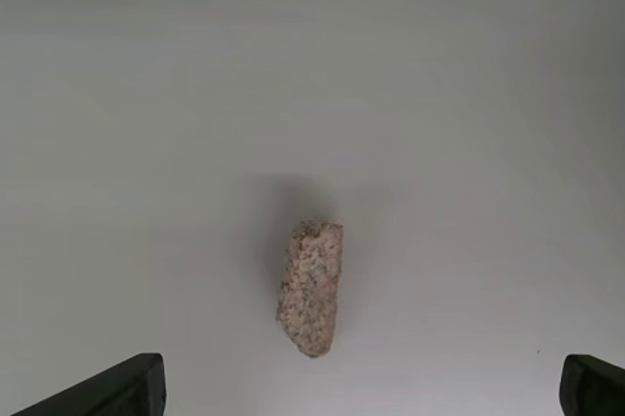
Q1. Could you tell me how long the rock is in the real world? Measure in inches. Leave out the unit.
A1. 2.4

Q2. Looking at this photo, what's the depth of the rock? Measure in inches. Leave out the unit.
A2. 9.6

